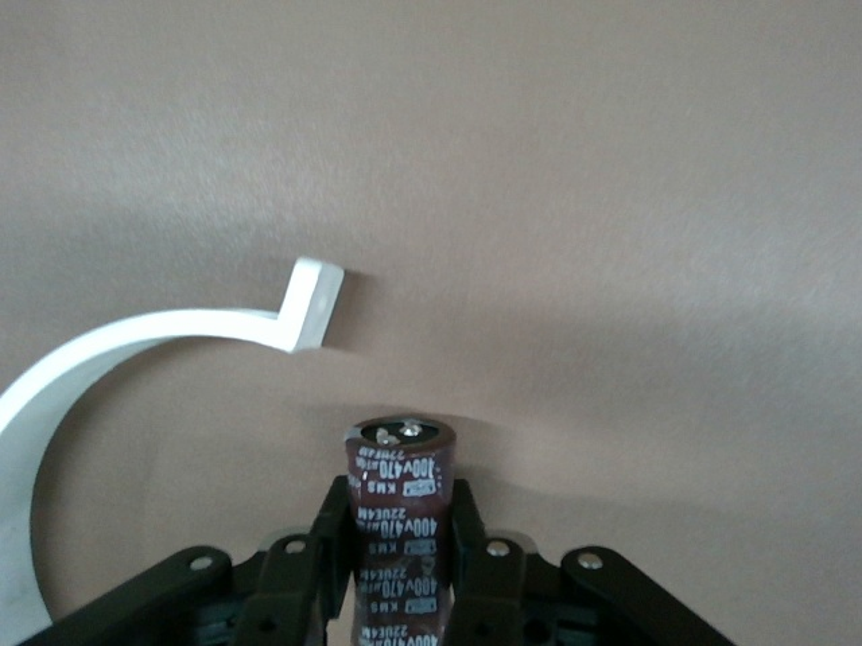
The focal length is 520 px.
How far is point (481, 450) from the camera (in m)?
0.16
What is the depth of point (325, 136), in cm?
15.6
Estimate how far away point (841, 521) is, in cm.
15.8
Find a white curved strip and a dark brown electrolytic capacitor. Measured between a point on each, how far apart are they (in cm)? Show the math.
White curved strip: at (162, 329), depth ≈ 13.9 cm
Dark brown electrolytic capacitor: at (402, 478), depth ≈ 12.7 cm
Difference in the image plane ≈ 7.5 cm
Depth difference = 13.9 − 12.7 = 1.2 cm
Total distance = √(difference in the image plane² + depth difference²) = √(7.5² + 1.2²) = 7.6 cm
